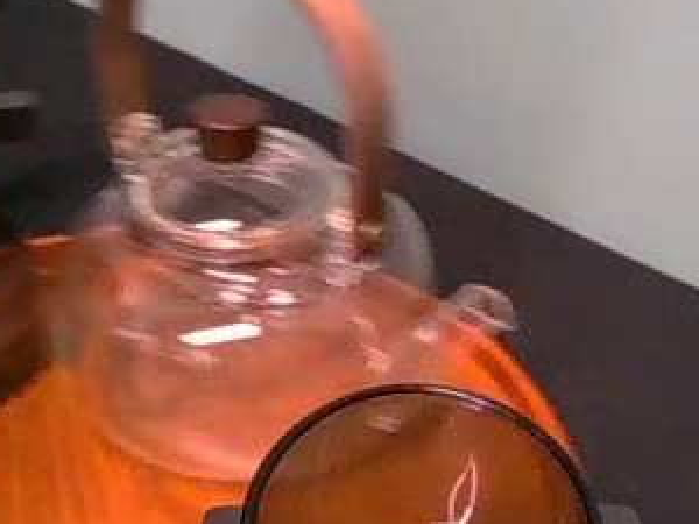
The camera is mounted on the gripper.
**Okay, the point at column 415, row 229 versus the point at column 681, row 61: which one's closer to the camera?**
The point at column 415, row 229.

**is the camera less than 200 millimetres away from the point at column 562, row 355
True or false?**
False.

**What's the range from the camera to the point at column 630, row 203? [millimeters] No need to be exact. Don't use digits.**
Four hundred sixty-three millimetres.

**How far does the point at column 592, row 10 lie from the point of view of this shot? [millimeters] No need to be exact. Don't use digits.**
Four hundred thirty-five millimetres.

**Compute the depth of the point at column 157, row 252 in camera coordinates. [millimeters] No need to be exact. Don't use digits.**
Three hundred sixteen millimetres.

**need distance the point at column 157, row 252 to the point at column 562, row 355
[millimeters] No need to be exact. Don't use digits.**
One hundred eighty-eight millimetres.

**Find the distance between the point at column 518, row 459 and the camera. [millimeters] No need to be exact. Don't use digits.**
One hundred eighty-seven millimetres.

